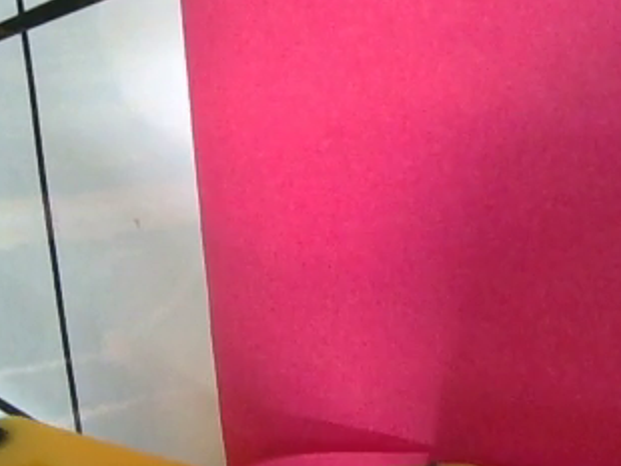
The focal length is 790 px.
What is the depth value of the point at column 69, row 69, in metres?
Looks like 0.165m.
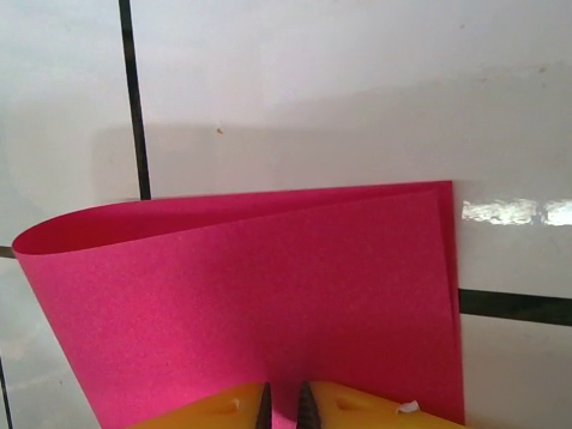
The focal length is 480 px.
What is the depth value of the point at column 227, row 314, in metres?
Looks like 0.092m.
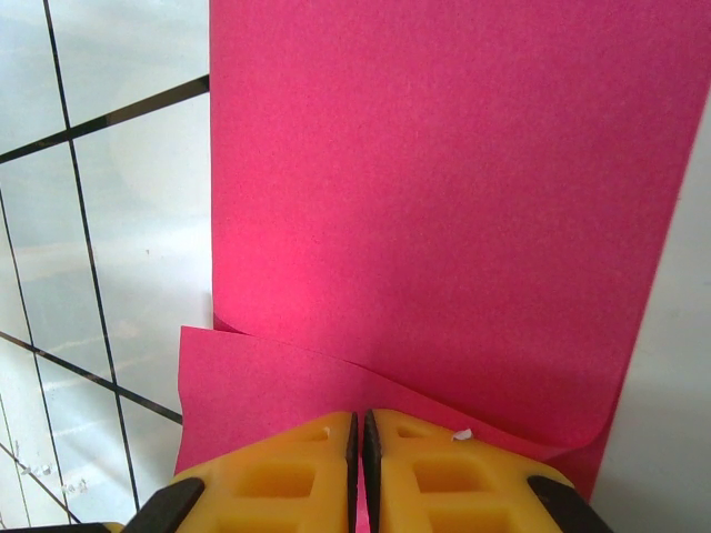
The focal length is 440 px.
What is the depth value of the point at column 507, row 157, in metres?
Looks like 0.066m.
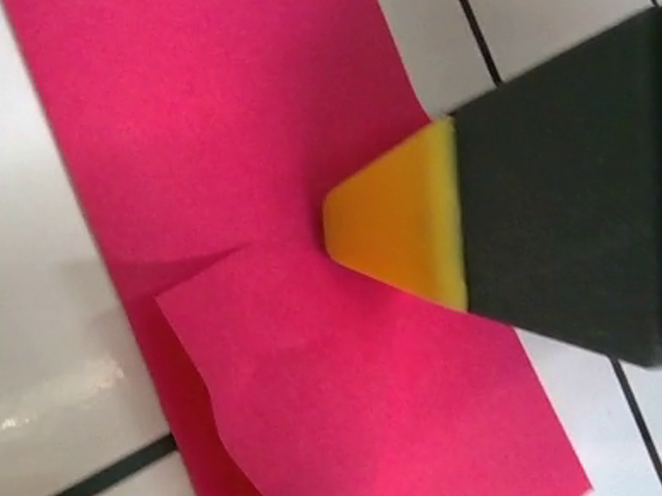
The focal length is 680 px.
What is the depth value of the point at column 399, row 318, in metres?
Looks like 0.161m.
